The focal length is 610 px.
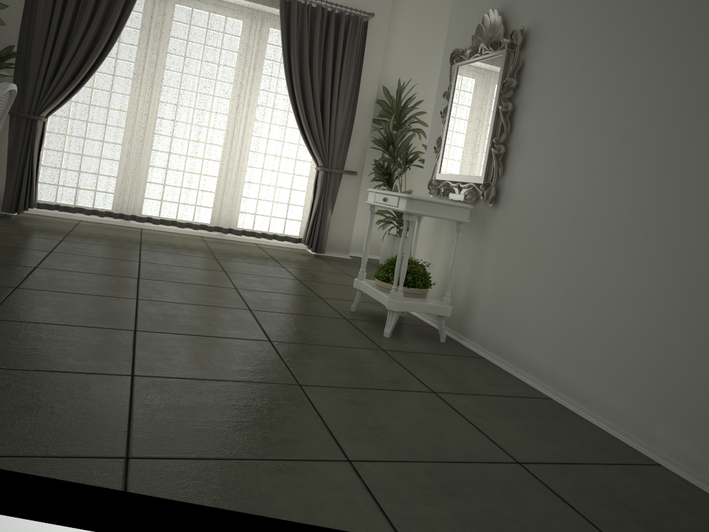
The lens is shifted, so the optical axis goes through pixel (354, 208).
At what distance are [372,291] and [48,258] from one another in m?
2.14

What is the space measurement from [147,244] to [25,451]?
3.97 metres

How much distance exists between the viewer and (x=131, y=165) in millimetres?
6047

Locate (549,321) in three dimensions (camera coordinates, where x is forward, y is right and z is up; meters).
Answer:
(2.90, 0.93, -0.54)

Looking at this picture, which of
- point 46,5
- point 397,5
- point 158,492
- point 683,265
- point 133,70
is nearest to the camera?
point 158,492

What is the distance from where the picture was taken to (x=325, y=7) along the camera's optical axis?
651 cm

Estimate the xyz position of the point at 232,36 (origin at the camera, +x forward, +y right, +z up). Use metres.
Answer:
(6.24, -1.25, 1.75)

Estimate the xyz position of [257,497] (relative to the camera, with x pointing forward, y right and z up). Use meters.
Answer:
(1.50, -0.24, -0.71)

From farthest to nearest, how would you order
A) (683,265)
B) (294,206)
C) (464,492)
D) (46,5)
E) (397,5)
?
(397,5), (294,206), (46,5), (683,265), (464,492)

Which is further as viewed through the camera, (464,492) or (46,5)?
(46,5)

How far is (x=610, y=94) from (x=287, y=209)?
423 centimetres

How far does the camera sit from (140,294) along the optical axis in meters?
3.41

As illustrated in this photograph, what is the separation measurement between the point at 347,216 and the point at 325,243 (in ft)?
1.48

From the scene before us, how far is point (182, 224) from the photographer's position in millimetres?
6164

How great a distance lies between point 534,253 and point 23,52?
489cm

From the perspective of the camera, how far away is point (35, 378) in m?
1.99

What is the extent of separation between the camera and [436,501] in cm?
163

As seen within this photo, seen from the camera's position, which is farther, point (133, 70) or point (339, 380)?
point (133, 70)

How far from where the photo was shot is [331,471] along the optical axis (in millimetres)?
1698

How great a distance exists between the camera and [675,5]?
2.47m

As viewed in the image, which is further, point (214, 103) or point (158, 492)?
point (214, 103)

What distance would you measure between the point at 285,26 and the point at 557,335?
4.48 metres

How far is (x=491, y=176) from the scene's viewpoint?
347 centimetres
